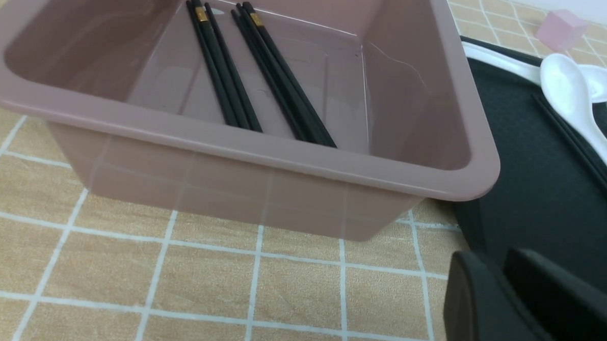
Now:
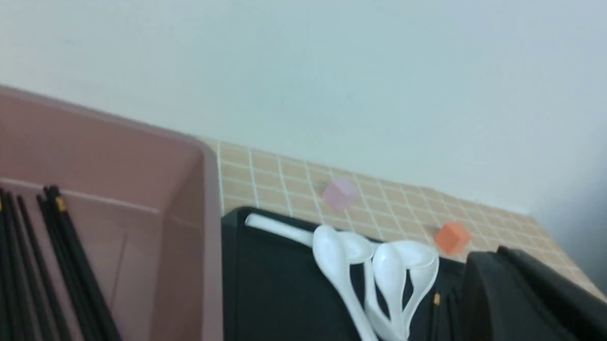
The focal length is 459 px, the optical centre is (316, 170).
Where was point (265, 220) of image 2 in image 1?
[478, 49]
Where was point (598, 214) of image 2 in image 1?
out of view
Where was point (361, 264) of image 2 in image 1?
[603, 104]
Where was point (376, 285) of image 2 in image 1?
out of view
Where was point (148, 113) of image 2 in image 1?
out of view
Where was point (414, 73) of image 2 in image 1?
out of view
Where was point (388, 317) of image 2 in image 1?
out of view
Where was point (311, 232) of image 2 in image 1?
[535, 65]
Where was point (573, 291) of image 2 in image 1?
on the gripper
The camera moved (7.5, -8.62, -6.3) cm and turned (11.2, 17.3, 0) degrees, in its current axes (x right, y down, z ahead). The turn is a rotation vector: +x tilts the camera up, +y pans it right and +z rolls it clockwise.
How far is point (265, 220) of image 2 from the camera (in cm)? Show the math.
Same point in image 1: (478, 49)
Lens distortion: small
With the camera's turn undone = (478, 49) rotated by (-11.2, -17.3, 0) degrees = (330, 146)
Shift in y = 146 - 220 = -74 px
Pixels from centre = 146 - 170 = -24 px
Depth = (focal length * move down - pixels from centre * move ahead) / shift = (459 * (-8.62) - (-24) * (-6.3)) / (-74) = (-3956.58 - 151.2) / (-74) = -4107.78 / (-74) = 55.5 cm
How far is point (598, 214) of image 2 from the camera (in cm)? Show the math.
Same point in image 1: out of view, so can't triangulate
Estimated depth ≈ 102.0 cm
